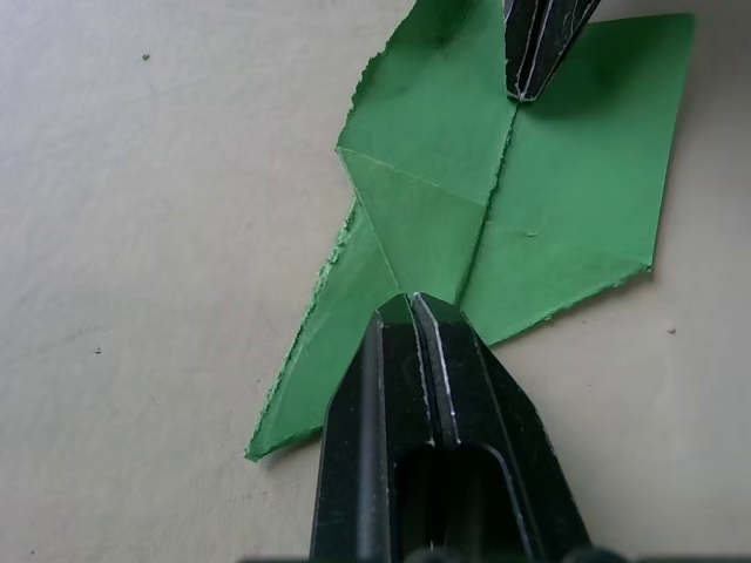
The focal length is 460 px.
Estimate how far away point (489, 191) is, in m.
0.116
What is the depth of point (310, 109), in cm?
12.8
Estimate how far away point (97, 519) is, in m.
0.088
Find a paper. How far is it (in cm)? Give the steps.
Position in the image: (499, 208)
Edge pixels: (353, 203), (620, 282)
Size in the image = sqrt((620 - 353)^2 + (282 - 203)^2) = 278 px
Actual size: about 6.6 cm
Depth = focal length * actual size / size in the image = 460 * 6.6 / 278 = 10.9 cm
